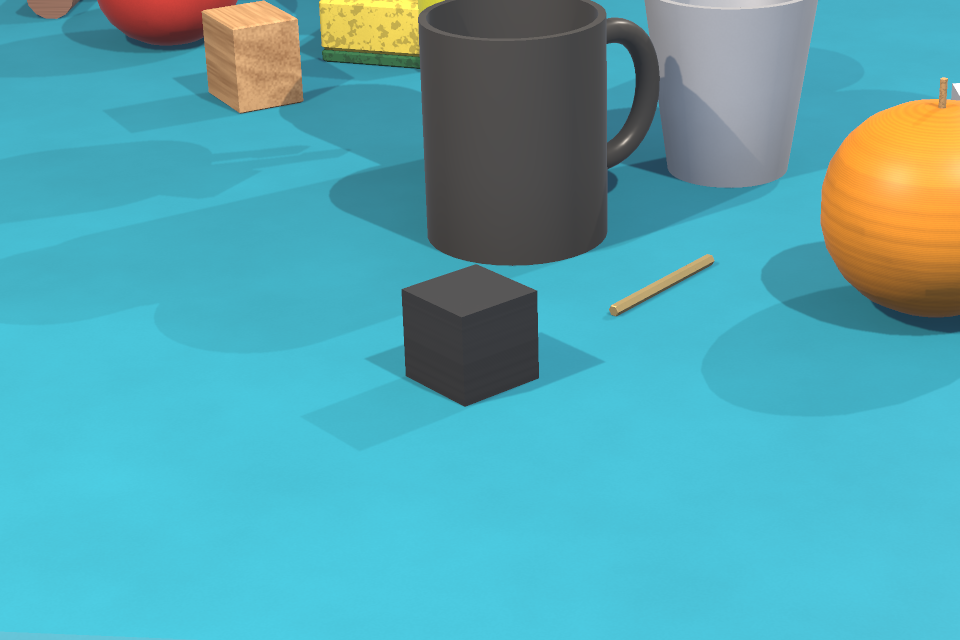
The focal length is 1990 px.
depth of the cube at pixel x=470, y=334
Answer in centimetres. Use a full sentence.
The camera sees the cube at pixel x=470, y=334 at a depth of 63.7 cm.

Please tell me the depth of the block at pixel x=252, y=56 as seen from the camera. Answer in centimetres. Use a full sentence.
In this image, the depth of the block at pixel x=252, y=56 is roughly 92.9 cm.

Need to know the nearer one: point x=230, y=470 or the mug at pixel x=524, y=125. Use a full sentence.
Of point x=230, y=470 and the mug at pixel x=524, y=125, the lower depth value goes to point x=230, y=470.

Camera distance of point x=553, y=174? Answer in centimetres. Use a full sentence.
In this image, the depth of point x=553, y=174 is roughly 74.2 cm.

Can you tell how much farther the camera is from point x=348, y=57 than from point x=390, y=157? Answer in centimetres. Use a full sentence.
Point x=348, y=57 sits deeper in the scene than point x=390, y=157, by 13.2 cm.

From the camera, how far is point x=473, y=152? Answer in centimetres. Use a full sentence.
Point x=473, y=152 appears at a camera distance of 74.0 cm.

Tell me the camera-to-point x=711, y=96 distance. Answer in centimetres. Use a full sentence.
Relative to the camera, point x=711, y=96 sits at a depth of 80.5 cm.

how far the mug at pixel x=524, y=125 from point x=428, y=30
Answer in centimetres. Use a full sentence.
A string stretched from the mug at pixel x=524, y=125 to point x=428, y=30 would measure 5.0 cm.

